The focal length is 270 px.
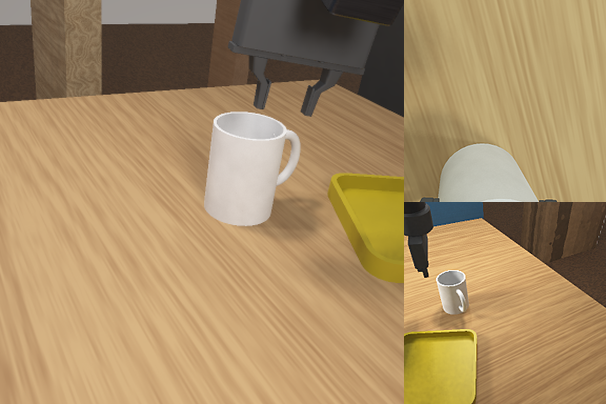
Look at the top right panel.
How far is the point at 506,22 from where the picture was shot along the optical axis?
221 millimetres

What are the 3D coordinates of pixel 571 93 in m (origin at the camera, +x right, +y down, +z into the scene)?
(0.056, -0.006, 0.240)

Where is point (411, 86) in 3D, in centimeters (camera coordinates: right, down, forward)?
(-7.4, -1.1, 21.5)

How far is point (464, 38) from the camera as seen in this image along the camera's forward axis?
0.217m

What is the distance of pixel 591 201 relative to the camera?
262 mm

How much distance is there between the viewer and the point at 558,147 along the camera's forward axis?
9.70 inches

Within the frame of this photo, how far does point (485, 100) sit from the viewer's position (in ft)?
0.747

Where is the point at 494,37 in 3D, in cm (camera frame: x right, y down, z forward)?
(-0.9, -4.9, 22.1)

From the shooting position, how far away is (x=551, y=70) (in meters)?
0.233

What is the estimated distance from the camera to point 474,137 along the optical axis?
0.758 ft

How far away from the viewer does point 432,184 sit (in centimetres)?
23.1

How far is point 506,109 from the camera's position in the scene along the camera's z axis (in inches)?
9.14
